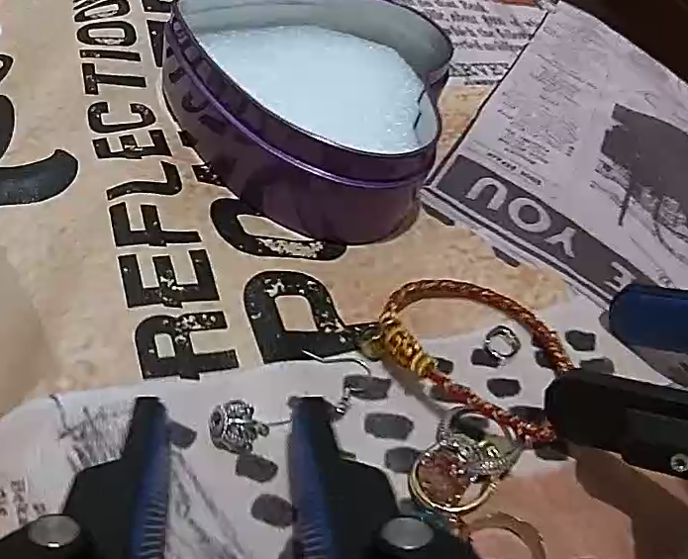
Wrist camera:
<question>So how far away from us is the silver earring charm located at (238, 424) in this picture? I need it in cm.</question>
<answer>13.0</answer>
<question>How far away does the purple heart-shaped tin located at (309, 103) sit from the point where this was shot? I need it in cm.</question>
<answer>18.0</answer>
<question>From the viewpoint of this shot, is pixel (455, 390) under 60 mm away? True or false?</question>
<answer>false</answer>
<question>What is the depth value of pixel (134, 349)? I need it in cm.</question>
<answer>13.2</answer>
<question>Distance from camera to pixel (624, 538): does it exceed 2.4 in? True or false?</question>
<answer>true</answer>
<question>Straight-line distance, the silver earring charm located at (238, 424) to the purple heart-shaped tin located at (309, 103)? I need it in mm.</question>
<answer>100</answer>
